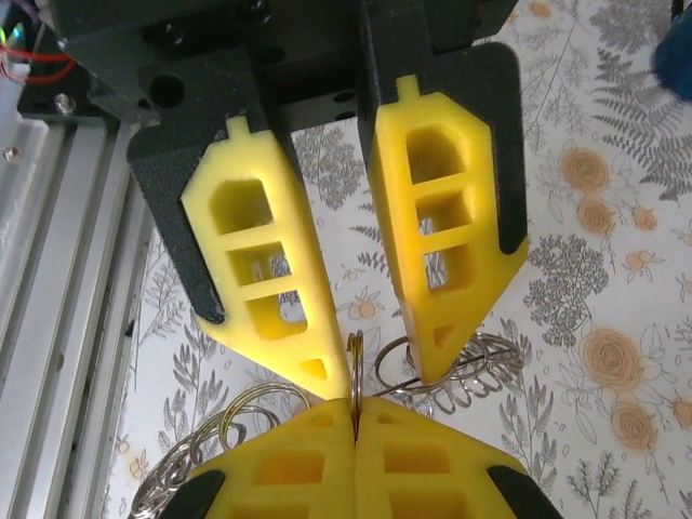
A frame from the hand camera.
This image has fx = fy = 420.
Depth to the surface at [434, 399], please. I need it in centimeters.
25.9 cm
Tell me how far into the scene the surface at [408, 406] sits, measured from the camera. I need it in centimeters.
25.7 cm
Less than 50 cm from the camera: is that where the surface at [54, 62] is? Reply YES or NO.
YES
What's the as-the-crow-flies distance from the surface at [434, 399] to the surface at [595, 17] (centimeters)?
38.8 cm
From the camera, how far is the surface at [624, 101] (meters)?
0.360 m
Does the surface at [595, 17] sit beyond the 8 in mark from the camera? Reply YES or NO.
YES
